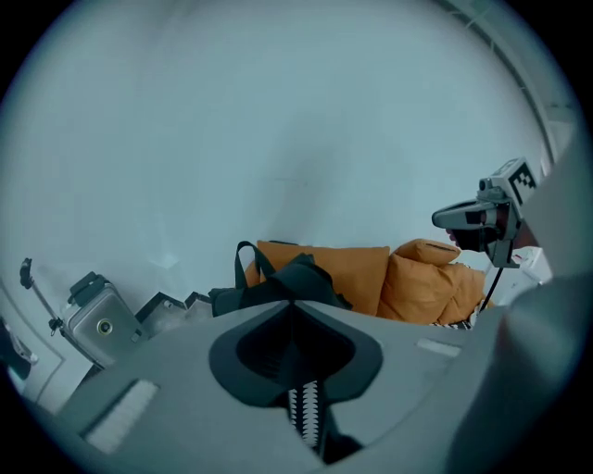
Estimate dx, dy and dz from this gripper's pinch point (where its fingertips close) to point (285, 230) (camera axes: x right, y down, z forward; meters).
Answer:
(-0.056, -0.079, 0.558)

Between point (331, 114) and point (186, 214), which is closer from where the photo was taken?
point (331, 114)

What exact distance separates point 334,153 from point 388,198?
321mm

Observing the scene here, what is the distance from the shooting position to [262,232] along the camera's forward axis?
2.247ft

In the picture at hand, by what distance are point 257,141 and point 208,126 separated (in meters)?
0.268

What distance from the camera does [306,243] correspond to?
2.240 ft

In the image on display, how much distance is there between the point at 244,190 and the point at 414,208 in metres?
0.835

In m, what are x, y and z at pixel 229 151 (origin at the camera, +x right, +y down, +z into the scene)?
(-0.302, -0.383, 0.545)

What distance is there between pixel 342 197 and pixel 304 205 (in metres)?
0.172

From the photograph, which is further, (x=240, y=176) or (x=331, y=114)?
(x=240, y=176)

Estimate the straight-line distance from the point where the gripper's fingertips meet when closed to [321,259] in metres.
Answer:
0.445

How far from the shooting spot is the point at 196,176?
59.4 centimetres

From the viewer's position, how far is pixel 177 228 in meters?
0.722

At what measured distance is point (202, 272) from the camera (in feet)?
2.770

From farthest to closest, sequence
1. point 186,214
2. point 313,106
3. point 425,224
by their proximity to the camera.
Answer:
point 186,214 > point 425,224 > point 313,106

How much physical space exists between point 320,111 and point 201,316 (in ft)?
4.867

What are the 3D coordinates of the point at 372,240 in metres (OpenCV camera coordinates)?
(0.378, 0.025, 0.643)

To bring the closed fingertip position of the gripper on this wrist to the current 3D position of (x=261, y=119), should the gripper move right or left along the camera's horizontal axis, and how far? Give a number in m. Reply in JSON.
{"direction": "left", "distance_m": 0.153}

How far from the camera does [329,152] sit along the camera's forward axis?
0.523m

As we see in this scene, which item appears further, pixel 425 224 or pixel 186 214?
pixel 186 214

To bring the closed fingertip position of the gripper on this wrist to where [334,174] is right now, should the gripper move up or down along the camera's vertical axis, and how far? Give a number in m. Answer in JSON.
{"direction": "up", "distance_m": 0.313}

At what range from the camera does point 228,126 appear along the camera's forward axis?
0.499m

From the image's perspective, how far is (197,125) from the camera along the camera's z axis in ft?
1.611

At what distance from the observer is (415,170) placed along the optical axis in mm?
501

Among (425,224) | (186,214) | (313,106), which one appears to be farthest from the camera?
(186,214)

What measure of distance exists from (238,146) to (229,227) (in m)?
0.397

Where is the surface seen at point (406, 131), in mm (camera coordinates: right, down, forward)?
(496, -466, 442)
